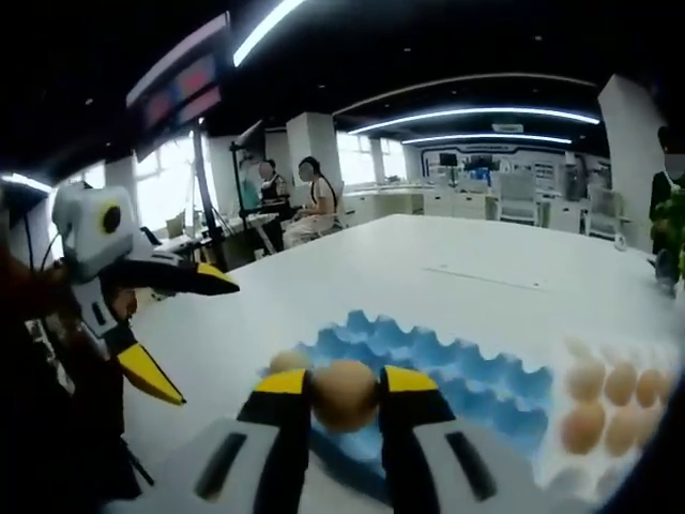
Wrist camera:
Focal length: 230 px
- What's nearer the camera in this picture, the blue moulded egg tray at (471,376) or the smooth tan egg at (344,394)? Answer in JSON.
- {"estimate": "smooth tan egg"}
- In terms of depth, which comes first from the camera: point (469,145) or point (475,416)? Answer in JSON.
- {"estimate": "point (475,416)"}
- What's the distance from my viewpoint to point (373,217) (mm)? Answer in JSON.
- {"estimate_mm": 3158}
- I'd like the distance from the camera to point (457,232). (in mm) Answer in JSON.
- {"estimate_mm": 670}
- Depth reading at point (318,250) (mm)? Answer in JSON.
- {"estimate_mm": 663}
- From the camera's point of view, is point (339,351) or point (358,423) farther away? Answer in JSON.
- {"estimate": "point (339,351)"}
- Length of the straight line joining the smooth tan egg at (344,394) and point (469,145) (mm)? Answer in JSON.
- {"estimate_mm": 7272}
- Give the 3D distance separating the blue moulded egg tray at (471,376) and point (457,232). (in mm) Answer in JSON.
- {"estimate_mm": 608}
